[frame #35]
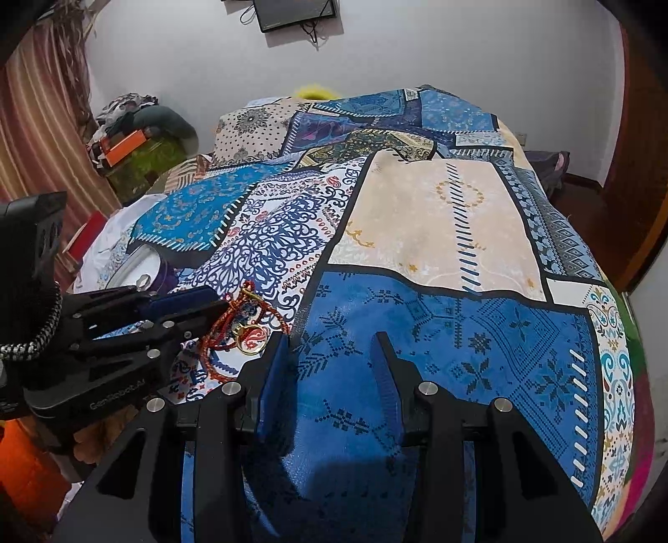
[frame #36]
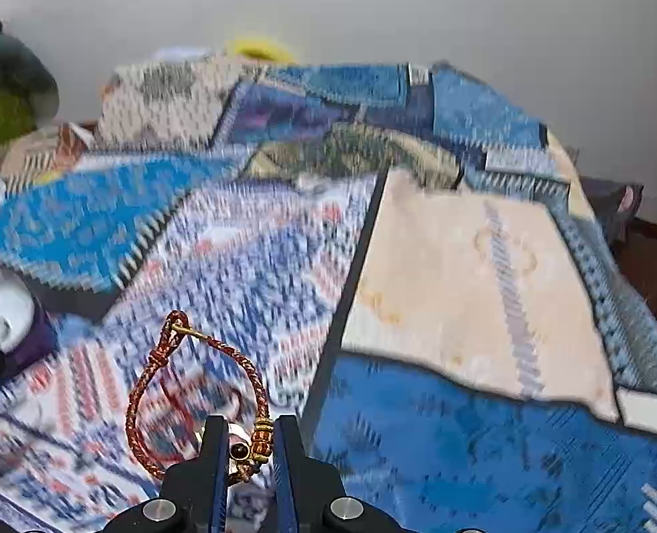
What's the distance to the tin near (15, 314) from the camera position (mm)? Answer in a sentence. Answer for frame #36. The tin near (15, 314) appears at a camera distance of 212 mm.
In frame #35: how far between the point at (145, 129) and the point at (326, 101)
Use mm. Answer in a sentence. The distance separating the point at (145, 129) and the point at (326, 101) is roughly 1275 mm.
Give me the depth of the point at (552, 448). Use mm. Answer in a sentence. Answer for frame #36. The range from the camera to the point at (552, 448) is 155 mm.
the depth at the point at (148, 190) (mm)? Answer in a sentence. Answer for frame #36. From the lens, the point at (148, 190) is about 373 mm away.
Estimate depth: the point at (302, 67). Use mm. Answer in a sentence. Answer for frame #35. The point at (302, 67) has a depth from the camera of 1059 mm.
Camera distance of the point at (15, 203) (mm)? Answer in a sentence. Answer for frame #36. The distance from the camera to the point at (15, 203) is 323 mm.
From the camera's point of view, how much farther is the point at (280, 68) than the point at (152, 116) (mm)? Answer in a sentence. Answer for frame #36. From the viewpoint, the point at (280, 68) is farther than the point at (152, 116) by approximately 143 mm.
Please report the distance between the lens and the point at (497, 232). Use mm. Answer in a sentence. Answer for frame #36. The range from the camera to the point at (497, 232) is 320 mm.
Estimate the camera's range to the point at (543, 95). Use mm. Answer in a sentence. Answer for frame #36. From the look of it, the point at (543, 95) is 1336 mm from the camera.
